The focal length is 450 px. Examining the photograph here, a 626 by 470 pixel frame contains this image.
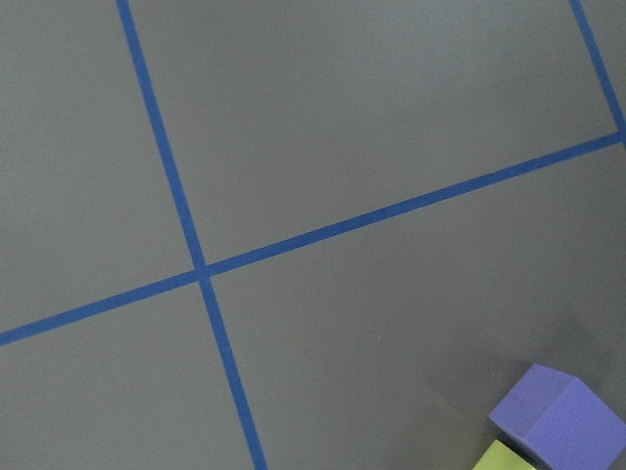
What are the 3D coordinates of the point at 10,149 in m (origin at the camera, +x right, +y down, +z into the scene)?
(-0.230, -0.067, 0.343)

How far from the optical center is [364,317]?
1.159ft

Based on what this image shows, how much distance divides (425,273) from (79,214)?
0.886 feet

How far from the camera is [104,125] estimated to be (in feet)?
1.14

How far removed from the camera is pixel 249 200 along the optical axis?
0.35 m

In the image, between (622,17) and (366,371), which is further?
(622,17)

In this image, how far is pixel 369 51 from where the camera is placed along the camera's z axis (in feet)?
1.20

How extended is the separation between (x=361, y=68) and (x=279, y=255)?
0.536 ft

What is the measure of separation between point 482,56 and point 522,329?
22.3 centimetres

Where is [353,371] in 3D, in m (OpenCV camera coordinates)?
(0.031, 0.104, 0.350)

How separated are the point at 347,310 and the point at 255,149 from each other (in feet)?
0.47

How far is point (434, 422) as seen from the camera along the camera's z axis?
0.35m

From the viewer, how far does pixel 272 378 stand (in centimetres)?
34.6

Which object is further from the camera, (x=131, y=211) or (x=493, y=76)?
(x=493, y=76)

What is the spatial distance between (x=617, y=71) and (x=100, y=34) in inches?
16.60

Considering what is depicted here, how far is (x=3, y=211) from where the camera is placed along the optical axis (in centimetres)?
34.0

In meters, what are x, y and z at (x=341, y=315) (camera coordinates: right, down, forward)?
(0.022, 0.061, 0.352)

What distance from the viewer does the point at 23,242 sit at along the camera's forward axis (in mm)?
340

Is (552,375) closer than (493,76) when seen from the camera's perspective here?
Yes

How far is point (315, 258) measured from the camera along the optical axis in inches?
13.91

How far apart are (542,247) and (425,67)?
173 mm
